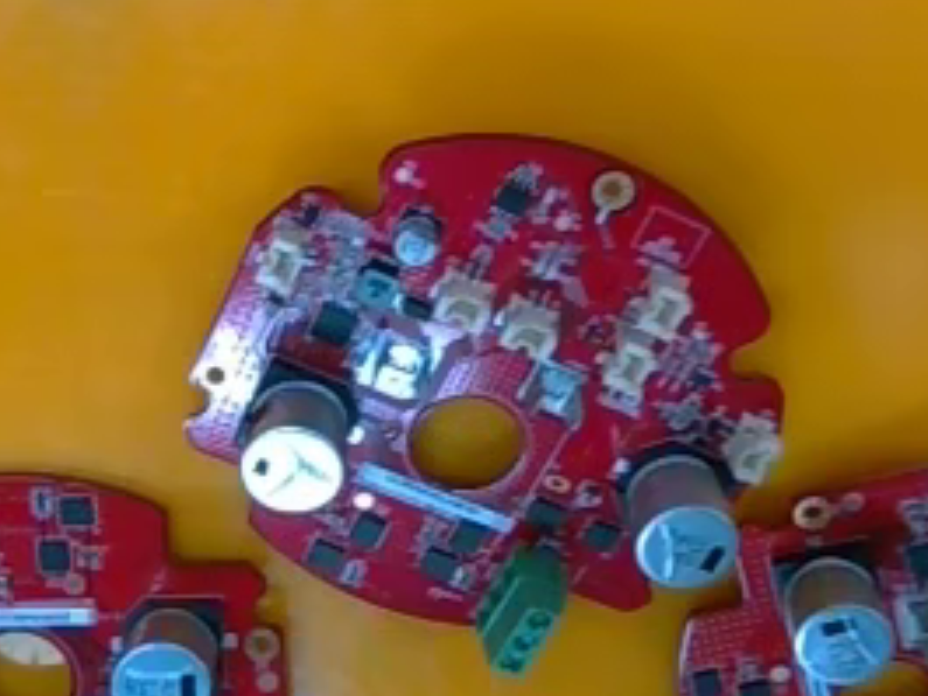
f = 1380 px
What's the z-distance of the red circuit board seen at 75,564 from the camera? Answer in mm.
About 235 millimeters.
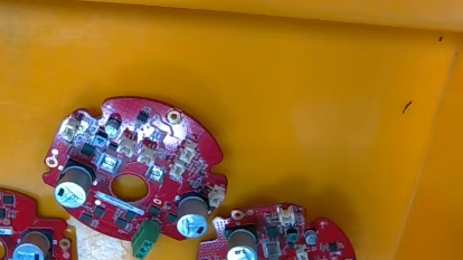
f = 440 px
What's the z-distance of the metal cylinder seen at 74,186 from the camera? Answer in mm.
About 214 millimeters.
